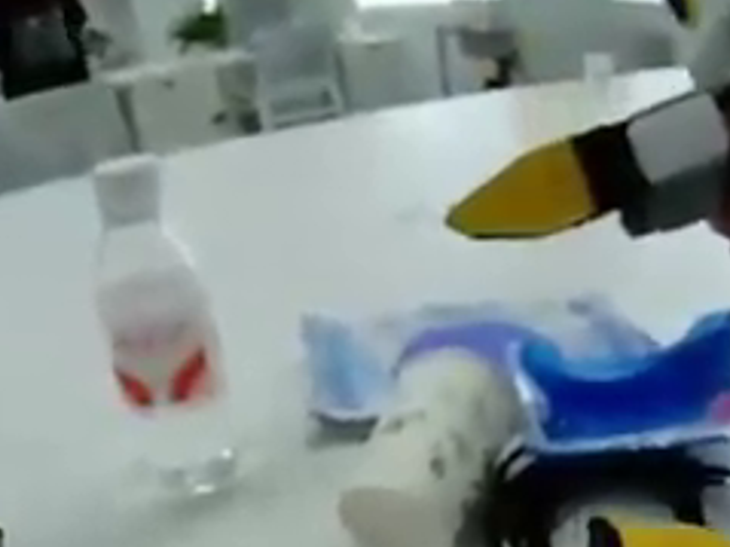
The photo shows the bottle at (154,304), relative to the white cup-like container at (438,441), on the left.
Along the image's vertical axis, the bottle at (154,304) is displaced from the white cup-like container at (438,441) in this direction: up.
